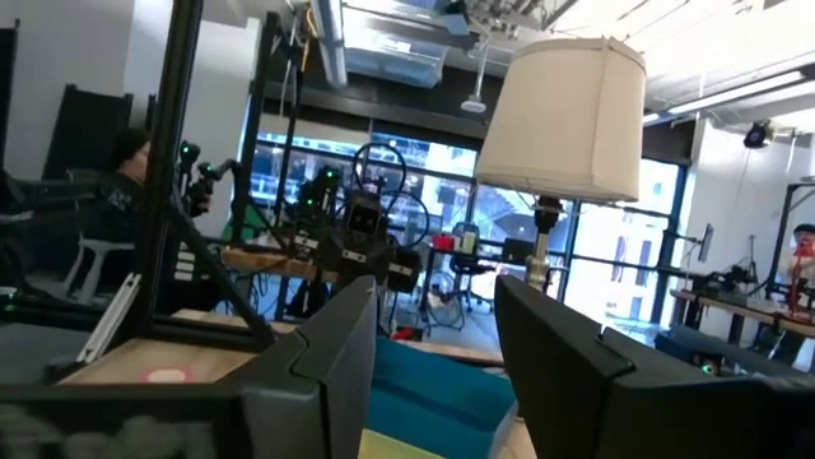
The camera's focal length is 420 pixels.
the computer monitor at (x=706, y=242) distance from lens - 396.5 centimeters.
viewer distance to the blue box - 63.8 centimeters.
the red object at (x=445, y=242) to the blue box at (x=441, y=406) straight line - 380.2 centimeters.
